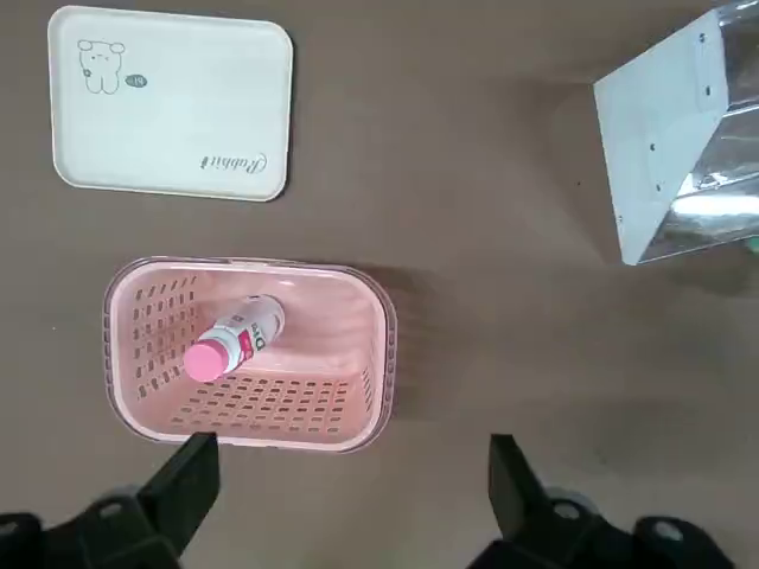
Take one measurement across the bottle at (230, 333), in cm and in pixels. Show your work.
Actual size ~ 5.1 cm
Opposite edges: (219, 319), (249, 358)
Size in the image = sqrt((249 - 219)**2 + (358 - 319)**2) = 49 px
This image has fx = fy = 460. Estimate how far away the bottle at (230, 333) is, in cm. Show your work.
Distance = focal length * actual size / size in the image = 460 * 5.1 / 49 = 47.9 cm
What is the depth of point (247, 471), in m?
0.68
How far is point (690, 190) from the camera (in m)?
0.53
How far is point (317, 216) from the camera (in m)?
0.62
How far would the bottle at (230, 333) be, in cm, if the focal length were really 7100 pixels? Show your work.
Distance = focal length * actual size / size in the image = 7100 * 5.1 / 49 = 739.0 cm
